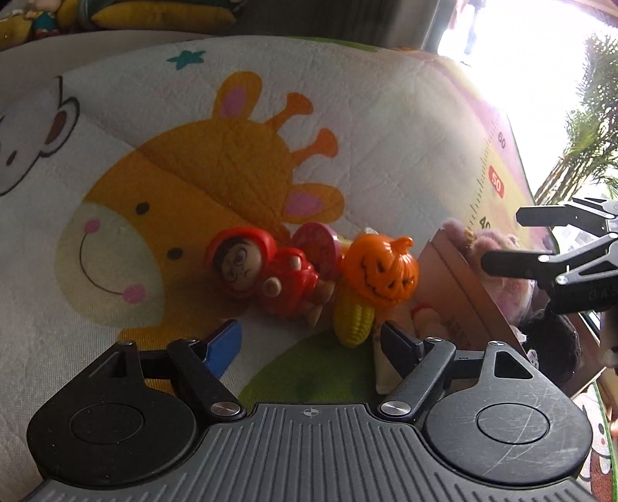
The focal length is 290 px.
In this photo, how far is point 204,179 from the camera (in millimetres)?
251

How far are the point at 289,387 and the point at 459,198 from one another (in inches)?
12.55

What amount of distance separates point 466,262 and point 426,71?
299mm

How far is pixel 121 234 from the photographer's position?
214 mm

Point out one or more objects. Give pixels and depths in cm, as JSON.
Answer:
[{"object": "yellow corn cob", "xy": [353, 318], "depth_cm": 19.3}, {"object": "pink disc", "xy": [314, 250], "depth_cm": 21.4}, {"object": "red-hooded doll", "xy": [266, 276], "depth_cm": 18.7}, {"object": "orange pumpkin", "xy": [381, 270], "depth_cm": 18.9}, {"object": "play mat", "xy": [347, 115], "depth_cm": 27.4}]

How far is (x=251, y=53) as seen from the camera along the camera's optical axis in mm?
261

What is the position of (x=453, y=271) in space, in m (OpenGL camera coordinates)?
(0.124, -0.014, -0.226)

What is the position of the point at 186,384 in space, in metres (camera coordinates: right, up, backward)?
(-0.035, -0.037, -0.072)

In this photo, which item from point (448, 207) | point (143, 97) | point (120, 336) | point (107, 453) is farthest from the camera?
point (448, 207)

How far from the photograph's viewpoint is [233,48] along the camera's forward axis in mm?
260

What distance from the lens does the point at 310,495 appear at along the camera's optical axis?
0.04 metres

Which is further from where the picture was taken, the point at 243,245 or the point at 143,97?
the point at 143,97

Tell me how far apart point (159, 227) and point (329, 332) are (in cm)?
16.9

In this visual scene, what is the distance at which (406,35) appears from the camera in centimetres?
49.8

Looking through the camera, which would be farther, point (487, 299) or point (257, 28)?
point (257, 28)

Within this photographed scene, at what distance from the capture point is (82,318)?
0.15m

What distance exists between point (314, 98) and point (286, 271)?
187 mm

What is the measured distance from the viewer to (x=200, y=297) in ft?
0.65
